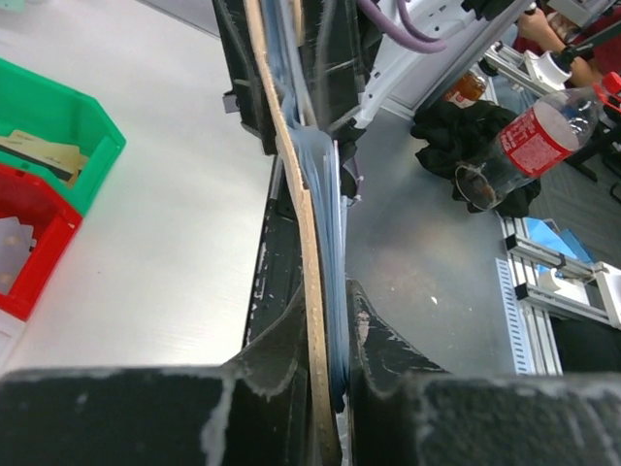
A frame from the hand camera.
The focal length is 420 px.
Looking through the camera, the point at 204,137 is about 24.8in away.
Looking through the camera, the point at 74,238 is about 18.9in away.
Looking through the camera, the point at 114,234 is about 19.8in away.
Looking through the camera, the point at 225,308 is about 20.4in away.
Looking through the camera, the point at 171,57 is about 26.6in away.
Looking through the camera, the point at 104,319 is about 17.8in away.
